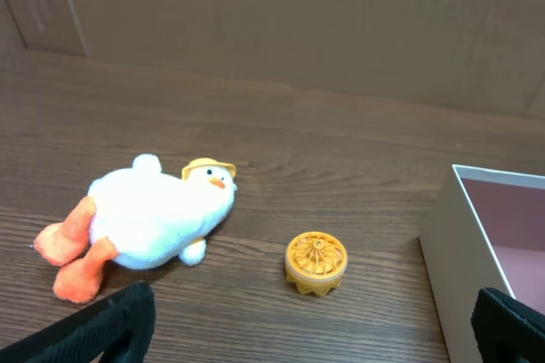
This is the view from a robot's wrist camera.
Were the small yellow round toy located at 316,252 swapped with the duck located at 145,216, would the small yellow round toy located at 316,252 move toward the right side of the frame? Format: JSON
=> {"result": "no"}
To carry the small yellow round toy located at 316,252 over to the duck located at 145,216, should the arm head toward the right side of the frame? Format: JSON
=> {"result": "no"}
